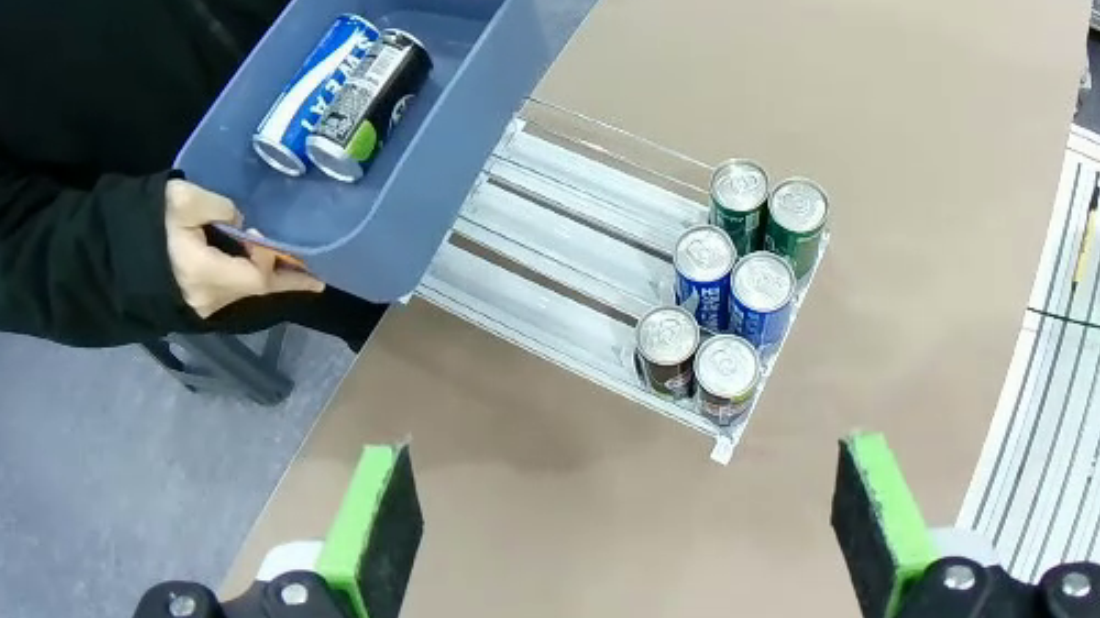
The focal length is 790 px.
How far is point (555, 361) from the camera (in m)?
0.742
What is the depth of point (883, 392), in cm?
71.1
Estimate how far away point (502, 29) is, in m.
0.561
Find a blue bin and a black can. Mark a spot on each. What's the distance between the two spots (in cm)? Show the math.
Blue bin: at (368, 236), depth ≈ 48.6 cm
Black can: at (388, 80), depth ≈ 57.8 cm
Offset in the image plane ≈ 11.6 cm
Depth offset = 57.8 − 48.6 = 9.2 cm
Total distance = √(offset in the image plane² + depth offset²) = √(11.6² + 9.2²) = 14.8 cm
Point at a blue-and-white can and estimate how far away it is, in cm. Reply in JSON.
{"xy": [280, 137], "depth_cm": 55.6}
